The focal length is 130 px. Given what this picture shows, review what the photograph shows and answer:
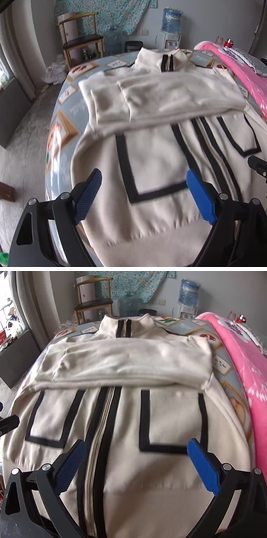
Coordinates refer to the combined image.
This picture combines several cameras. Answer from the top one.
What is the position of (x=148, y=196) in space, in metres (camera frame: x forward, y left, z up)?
(0.158, -0.019, -0.087)

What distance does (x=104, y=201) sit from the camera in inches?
5.97

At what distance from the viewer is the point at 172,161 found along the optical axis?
0.18 metres

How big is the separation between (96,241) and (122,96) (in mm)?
264

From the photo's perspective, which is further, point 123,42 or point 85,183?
point 123,42

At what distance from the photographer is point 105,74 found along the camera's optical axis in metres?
0.32

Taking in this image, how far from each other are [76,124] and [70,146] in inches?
1.98

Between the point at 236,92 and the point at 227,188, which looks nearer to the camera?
the point at 227,188

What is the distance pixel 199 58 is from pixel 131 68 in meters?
0.34

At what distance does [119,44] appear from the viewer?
1339 millimetres

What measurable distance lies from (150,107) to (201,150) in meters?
0.13

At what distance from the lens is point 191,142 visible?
0.695ft

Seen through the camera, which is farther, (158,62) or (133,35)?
(133,35)

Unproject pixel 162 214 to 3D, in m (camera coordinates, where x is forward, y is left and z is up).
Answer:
(0.142, -0.037, -0.109)

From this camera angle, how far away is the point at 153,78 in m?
0.30

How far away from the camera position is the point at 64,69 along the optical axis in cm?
113.3

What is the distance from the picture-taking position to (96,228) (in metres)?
0.13

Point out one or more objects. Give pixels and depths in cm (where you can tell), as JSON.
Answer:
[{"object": "pink blanket", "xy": [265, 92]}, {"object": "blue patterned sheet", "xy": [66, 115], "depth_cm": 26.6}, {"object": "wooden chair", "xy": [81, 35]}, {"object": "cream zip-up jacket", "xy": [159, 156], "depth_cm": 19.5}, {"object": "water dispenser", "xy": [171, 26]}]
